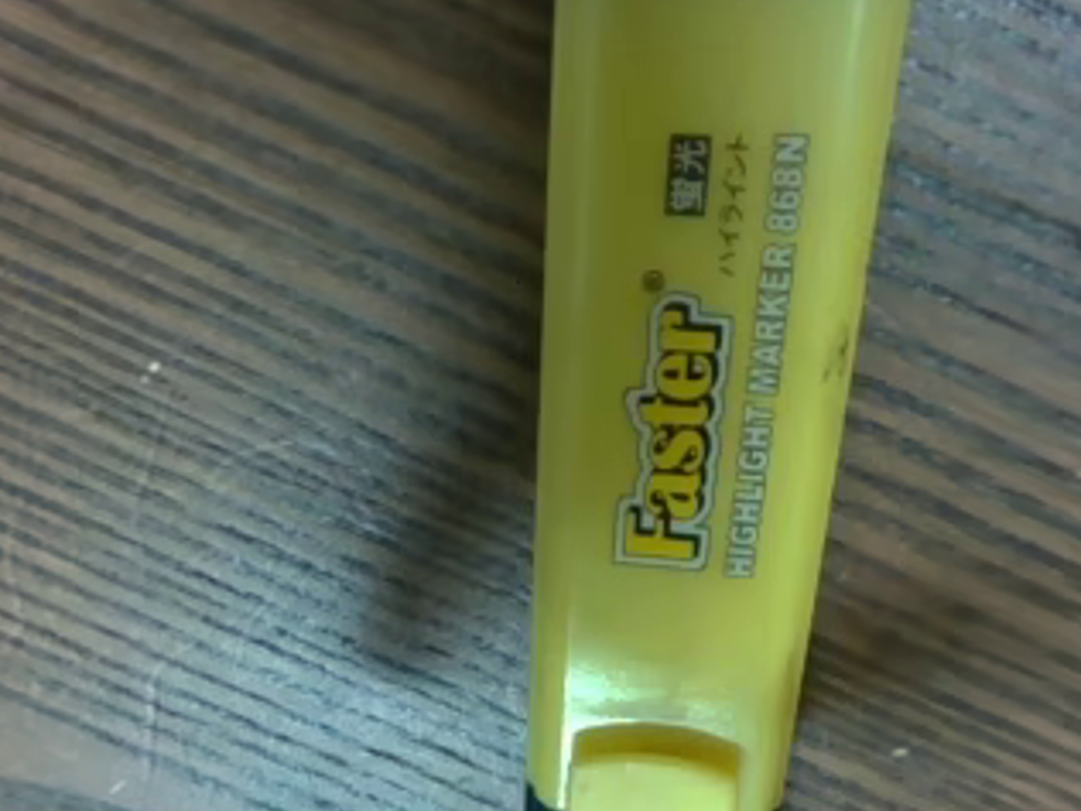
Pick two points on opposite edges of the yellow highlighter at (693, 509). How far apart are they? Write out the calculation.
Actual size ≈ 2.4 cm
Edges: (541, 503), (825, 515)
Apparent size = √((825 - 541)² + (515 - 503)²) = 284 px
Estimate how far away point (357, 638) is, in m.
0.117
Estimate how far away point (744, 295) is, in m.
0.084
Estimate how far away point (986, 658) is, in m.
0.108
